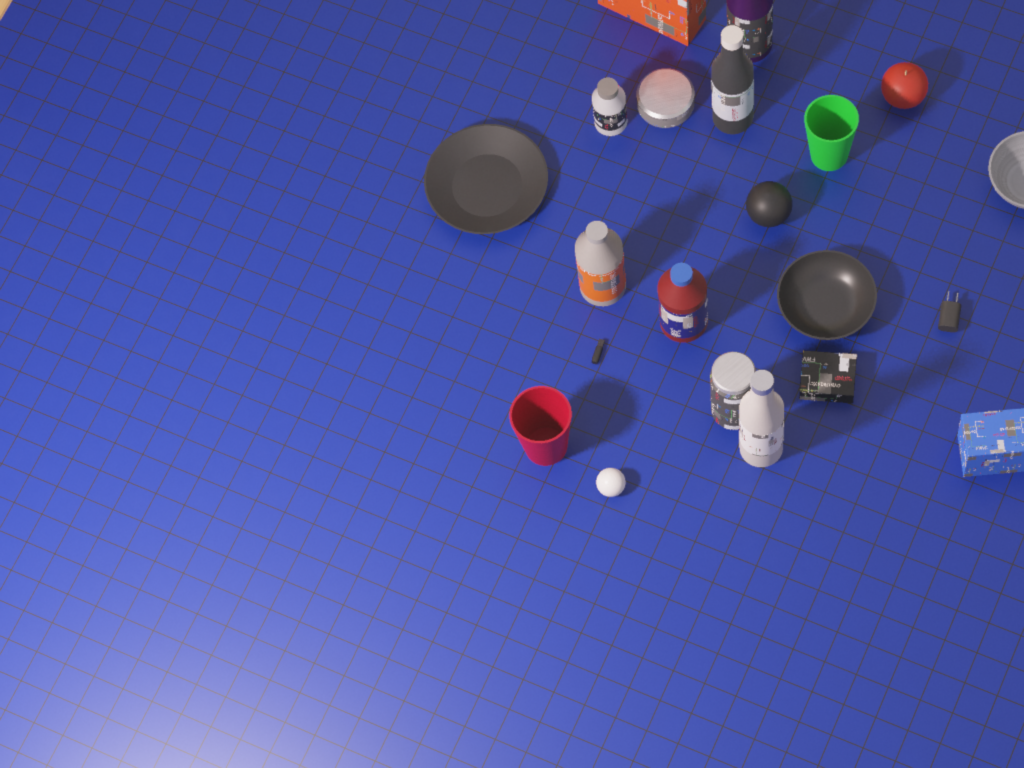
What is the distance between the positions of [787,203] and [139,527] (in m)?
1.024

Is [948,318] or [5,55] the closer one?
[948,318]

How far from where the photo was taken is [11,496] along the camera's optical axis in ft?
12.387

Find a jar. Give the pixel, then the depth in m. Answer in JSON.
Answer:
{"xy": [729, 387], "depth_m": 3.607}

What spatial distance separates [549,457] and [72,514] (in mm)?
678

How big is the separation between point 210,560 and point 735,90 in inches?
39.16

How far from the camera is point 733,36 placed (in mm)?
3715

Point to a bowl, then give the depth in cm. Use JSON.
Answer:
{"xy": [826, 295], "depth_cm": 379.4}

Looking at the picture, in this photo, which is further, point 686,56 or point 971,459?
point 686,56

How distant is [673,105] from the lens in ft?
12.803

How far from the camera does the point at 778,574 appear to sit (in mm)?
3637

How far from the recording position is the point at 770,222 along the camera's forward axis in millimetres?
3808

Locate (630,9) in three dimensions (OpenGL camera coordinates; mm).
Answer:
(177, 558, -3982)

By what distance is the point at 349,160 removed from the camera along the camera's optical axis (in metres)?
3.949

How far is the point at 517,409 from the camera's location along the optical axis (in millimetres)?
3664

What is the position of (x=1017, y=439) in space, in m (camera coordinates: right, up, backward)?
(0.682, -0.075, -3.606)

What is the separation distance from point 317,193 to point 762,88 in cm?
67.4

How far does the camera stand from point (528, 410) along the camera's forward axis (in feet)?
12.116
